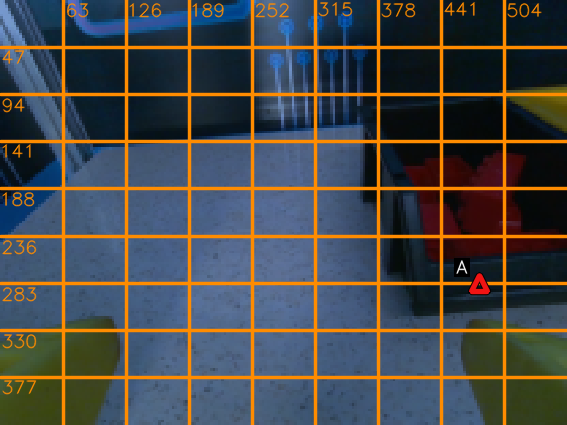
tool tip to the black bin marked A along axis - 0.079 m
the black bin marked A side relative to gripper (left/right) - right
